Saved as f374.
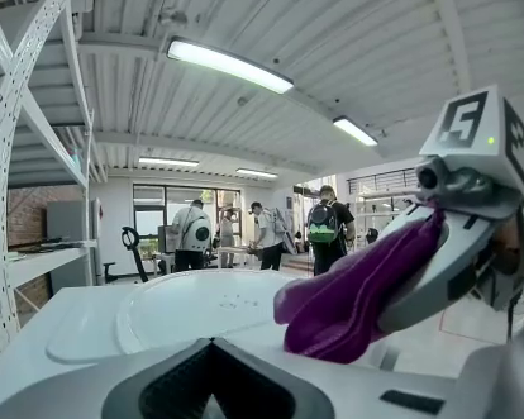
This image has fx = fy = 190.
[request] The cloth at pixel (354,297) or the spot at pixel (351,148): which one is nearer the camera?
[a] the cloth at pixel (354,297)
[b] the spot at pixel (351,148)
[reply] a
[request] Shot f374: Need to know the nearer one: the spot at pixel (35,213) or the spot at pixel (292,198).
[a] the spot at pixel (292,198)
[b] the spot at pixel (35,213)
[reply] b
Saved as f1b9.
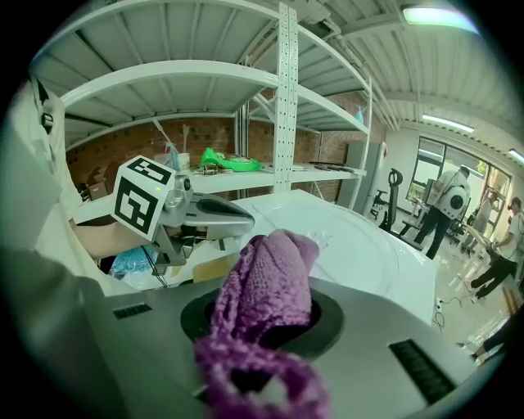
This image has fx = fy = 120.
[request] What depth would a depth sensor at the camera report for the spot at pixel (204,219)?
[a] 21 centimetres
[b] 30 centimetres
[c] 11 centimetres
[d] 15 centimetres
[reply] d
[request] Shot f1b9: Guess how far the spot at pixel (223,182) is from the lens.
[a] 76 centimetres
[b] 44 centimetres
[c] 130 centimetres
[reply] b
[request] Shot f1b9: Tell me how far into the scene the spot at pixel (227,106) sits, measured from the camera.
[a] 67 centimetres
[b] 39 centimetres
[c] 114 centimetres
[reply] a
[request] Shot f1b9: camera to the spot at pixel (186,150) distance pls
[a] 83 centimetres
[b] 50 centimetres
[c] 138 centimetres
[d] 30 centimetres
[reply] a
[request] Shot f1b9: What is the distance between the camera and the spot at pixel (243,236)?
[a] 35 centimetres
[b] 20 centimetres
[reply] b
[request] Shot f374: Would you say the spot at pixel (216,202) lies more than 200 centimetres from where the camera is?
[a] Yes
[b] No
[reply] a
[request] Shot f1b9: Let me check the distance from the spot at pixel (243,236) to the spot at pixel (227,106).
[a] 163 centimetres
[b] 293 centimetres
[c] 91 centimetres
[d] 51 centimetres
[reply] c
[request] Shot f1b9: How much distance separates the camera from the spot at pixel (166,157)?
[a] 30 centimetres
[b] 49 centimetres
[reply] b
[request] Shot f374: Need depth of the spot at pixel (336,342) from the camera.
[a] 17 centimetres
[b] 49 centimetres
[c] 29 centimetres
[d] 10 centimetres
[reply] d
